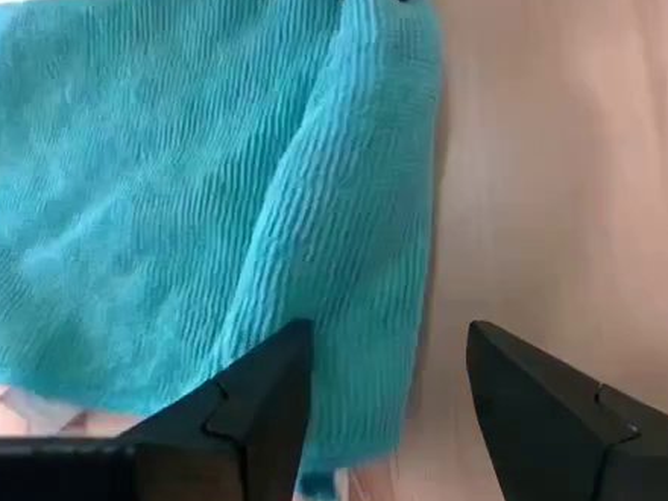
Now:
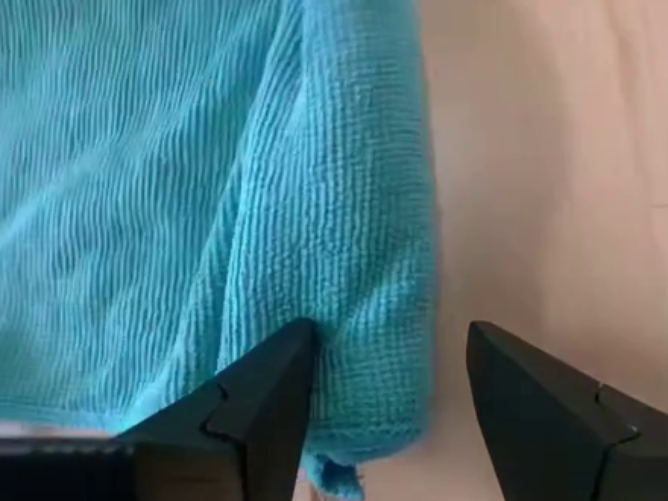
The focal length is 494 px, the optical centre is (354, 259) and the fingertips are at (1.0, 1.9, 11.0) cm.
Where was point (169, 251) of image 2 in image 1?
[219, 260]
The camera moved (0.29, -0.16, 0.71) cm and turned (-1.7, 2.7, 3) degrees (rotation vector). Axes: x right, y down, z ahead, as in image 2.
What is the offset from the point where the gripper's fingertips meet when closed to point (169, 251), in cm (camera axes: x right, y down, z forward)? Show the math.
Same point in image 1: (219, 260)
Lens distortion: small, but the shift is too small to rely on once the turn is undone
Depth ≈ 14.2 cm
Right of the camera = (x - centre x) · depth / focal length = (169 - 354) · 14.2 / 494 = -5.3 cm
Down from the camera = (y - centre y) · depth / focal length = (251 - 259) · 14.2 / 494 = -0.2 cm
From the fingertips = (right, down, depth) - fingertips = (-5.3, -0.2, 14.2) - (1.0, 1.9, 11.0) = (-6.3, -2.1, 3.2) cm
Would closing now pinch that exact spot? no
